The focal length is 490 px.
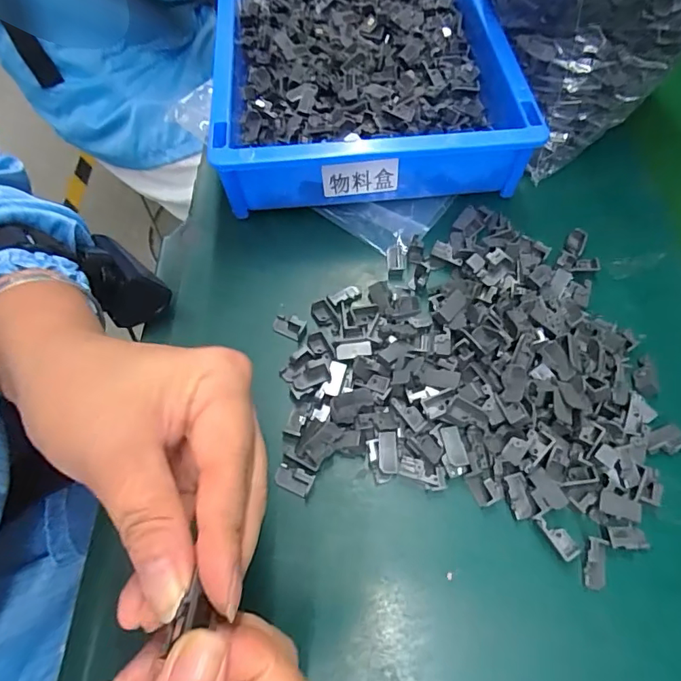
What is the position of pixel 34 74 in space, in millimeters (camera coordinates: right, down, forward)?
(-420, -368, 664)

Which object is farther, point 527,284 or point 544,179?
point 544,179

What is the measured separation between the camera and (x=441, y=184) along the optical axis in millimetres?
336

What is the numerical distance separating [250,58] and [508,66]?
7.71 inches

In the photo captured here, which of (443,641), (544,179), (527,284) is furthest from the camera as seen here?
(544,179)

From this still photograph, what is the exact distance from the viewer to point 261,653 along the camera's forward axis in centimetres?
15.6

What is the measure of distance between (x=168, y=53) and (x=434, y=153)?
55.7 centimetres

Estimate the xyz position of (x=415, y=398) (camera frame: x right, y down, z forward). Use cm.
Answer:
(4.1, 3.1, 27.3)

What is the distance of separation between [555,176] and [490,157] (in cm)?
9.6

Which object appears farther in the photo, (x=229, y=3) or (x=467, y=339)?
(x=229, y=3)

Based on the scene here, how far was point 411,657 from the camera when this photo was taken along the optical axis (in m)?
0.238

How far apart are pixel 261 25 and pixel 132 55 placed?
374mm

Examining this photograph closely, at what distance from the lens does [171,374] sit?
17.9 cm

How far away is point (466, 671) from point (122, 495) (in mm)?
177

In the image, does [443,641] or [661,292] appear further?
[661,292]

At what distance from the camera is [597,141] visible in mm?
359

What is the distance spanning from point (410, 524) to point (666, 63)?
353 millimetres

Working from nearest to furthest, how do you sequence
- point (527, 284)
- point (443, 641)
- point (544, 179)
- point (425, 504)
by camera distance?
point (443, 641) < point (425, 504) < point (527, 284) < point (544, 179)

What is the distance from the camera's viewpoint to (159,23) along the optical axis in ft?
2.141

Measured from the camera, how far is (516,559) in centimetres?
25.2

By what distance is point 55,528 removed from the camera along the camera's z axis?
31.1cm

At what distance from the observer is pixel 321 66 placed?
36.7cm

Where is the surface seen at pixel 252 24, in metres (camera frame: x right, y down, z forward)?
(-0.071, -0.257, 0.380)
